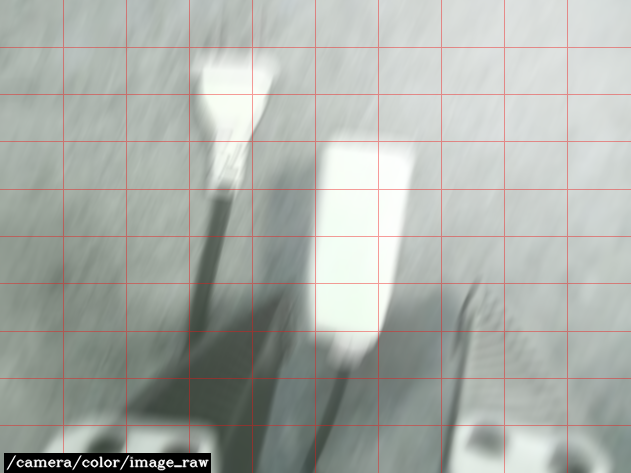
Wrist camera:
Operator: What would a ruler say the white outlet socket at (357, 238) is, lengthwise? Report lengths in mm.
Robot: 50
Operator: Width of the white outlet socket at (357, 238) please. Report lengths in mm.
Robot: 22
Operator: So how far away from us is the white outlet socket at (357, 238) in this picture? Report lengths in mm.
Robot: 109
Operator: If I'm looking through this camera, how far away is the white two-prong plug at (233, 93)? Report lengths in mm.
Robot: 135
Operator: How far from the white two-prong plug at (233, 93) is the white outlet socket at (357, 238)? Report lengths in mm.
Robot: 62
